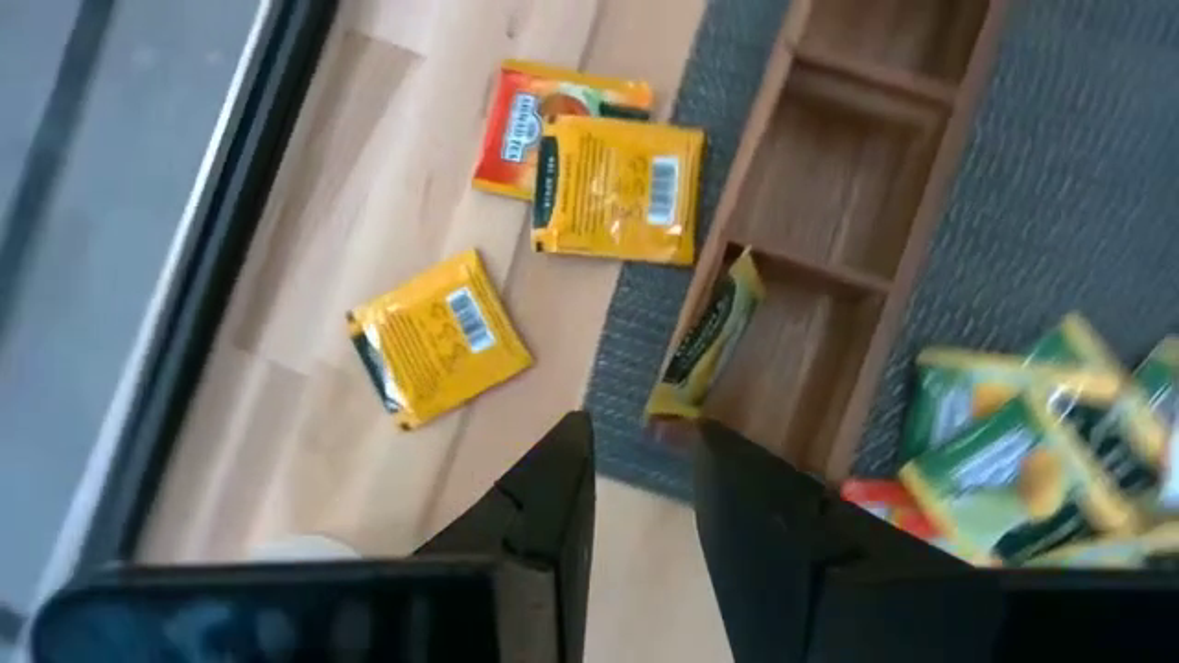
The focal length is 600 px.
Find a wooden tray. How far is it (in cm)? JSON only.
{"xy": [844, 164], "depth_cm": 26.4}
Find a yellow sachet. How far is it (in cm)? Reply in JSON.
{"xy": [435, 339], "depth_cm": 28.6}
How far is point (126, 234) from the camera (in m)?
1.24
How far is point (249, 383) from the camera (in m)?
0.30
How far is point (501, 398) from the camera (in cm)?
28.7
